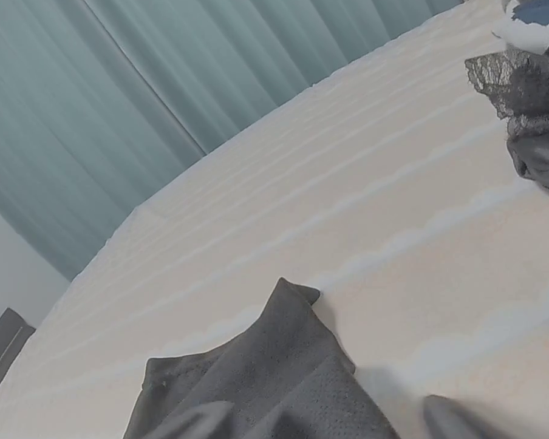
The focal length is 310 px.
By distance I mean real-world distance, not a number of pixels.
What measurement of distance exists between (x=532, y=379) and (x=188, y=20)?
1555 millimetres

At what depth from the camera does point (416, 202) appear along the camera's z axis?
19.1 centimetres

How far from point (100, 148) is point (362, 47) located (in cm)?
139.5

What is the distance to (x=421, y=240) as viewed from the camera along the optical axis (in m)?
0.163

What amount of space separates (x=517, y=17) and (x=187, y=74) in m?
1.418

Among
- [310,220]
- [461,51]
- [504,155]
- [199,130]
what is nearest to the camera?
[504,155]

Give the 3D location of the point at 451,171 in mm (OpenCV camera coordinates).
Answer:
(119, -34, 193)

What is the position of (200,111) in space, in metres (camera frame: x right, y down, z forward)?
(-0.350, -0.503, 1.446)

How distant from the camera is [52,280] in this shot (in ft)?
6.892

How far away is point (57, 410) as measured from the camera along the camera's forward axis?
0.996 feet

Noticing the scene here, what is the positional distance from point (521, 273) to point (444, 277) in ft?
0.119

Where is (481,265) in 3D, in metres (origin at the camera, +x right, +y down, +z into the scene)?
(0.095, 0.020, 0.125)

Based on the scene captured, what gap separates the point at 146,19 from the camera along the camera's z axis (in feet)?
4.104

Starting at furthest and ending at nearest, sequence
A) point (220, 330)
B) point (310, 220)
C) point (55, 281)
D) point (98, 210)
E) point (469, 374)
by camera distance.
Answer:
point (55, 281) > point (98, 210) > point (310, 220) > point (220, 330) > point (469, 374)

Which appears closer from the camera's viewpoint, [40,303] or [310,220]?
[310,220]

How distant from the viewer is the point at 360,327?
0.475 feet

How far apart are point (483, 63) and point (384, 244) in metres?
0.113

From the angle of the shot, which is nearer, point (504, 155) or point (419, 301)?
point (419, 301)

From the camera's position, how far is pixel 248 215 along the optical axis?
370mm

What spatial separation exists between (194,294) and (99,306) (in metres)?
0.322

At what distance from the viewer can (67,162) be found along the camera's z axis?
1663mm

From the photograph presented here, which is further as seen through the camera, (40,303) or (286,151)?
(40,303)

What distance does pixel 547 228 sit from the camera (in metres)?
0.113
